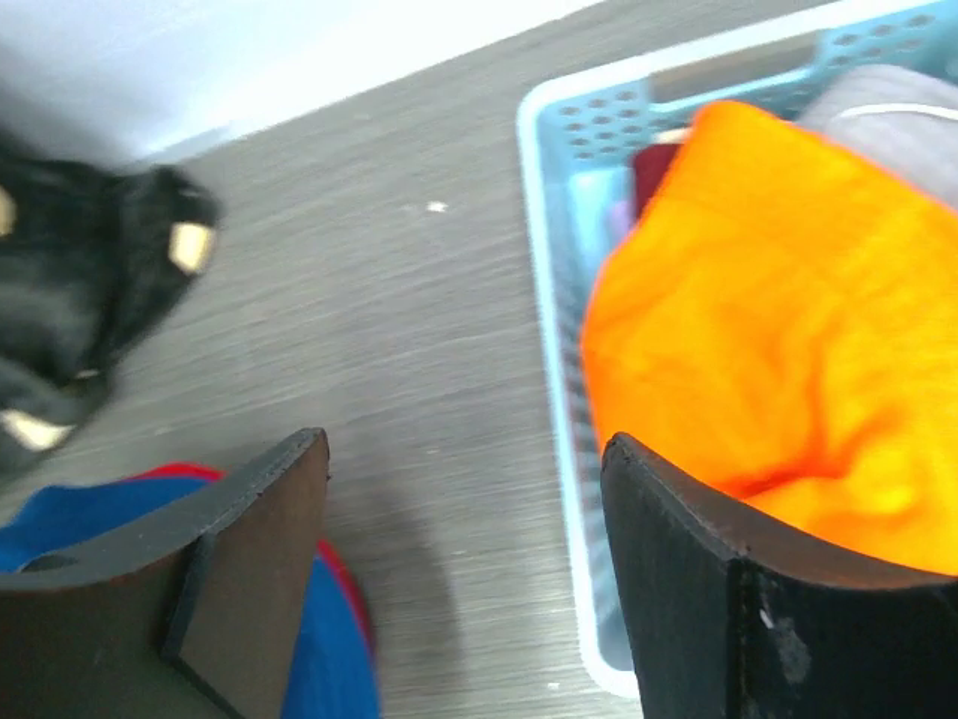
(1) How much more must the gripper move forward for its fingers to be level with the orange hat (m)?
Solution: ~0.084 metres
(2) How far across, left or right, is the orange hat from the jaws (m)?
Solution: right by 0.146 metres
